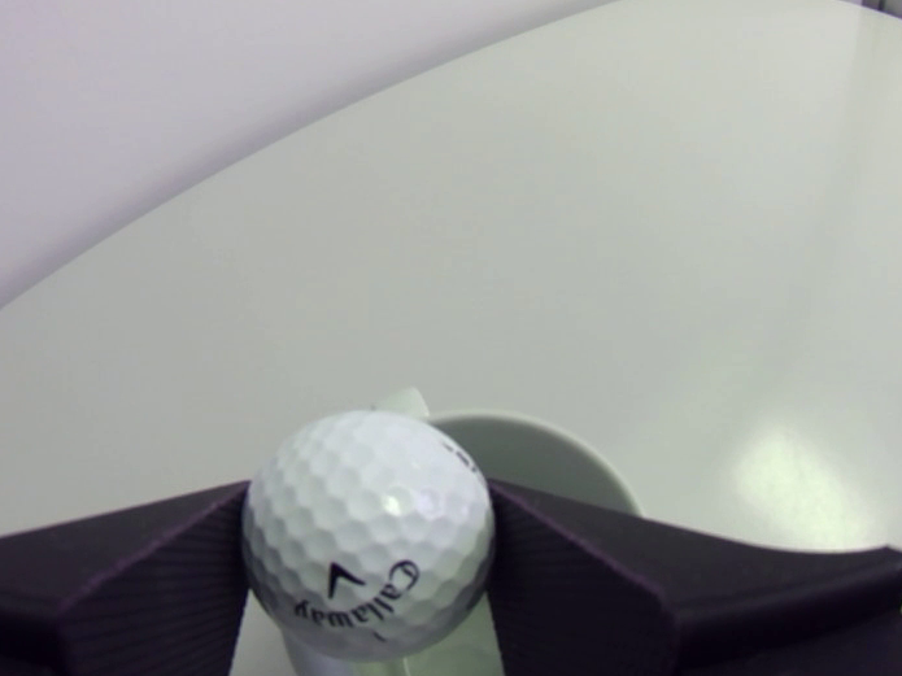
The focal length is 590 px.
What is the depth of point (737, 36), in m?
0.444
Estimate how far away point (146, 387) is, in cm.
30.9
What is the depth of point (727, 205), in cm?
30.2
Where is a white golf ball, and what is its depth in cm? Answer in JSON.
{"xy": [369, 509], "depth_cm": 10.0}
